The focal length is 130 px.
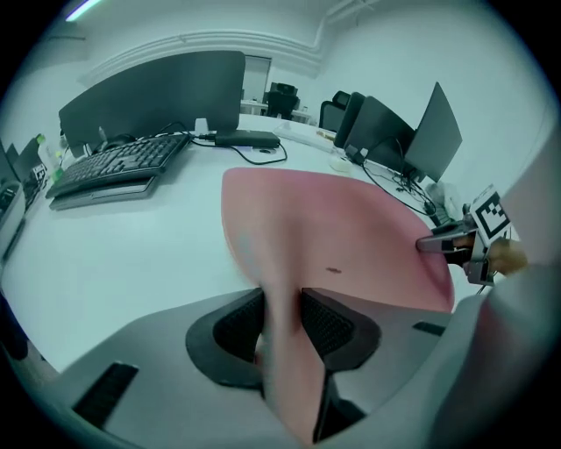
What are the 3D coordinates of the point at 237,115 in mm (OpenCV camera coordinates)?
(-133, -325, 319)

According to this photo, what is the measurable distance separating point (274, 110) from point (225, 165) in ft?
8.235

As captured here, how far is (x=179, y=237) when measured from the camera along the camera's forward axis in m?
0.131

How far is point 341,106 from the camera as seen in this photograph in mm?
992

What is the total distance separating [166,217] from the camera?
141 millimetres

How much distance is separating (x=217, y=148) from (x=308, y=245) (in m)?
0.322

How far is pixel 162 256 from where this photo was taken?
112 millimetres

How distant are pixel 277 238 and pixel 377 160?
679 mm

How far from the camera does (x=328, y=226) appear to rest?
159 millimetres

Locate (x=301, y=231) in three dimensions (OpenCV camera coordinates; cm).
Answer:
(2.3, 1.0, 14.8)

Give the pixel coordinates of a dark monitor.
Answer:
(154, 97)

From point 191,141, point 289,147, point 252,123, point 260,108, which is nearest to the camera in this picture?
point 191,141

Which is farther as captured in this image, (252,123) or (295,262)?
(252,123)

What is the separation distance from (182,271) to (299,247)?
12.3 centimetres

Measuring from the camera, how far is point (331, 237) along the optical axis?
0.152m

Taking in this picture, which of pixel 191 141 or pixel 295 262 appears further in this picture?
pixel 191 141

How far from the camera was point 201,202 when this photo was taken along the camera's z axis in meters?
0.171

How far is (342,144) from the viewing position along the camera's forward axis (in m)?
0.463
